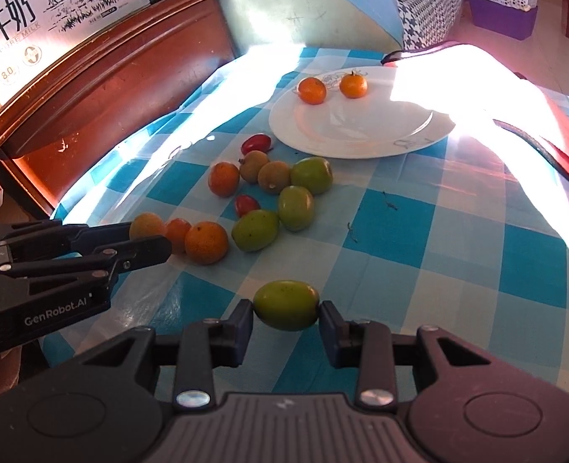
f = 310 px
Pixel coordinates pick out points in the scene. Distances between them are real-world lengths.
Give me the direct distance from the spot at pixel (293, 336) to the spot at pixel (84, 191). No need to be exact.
354 mm
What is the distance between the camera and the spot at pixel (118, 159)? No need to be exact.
396 mm
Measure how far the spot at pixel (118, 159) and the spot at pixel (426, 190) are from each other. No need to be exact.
397 mm
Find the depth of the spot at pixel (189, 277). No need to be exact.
232 mm
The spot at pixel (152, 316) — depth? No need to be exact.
218 mm
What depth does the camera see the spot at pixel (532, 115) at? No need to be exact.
215 mm
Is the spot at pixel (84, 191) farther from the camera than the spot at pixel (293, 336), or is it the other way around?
the spot at pixel (84, 191)
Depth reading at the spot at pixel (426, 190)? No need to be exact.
223 mm
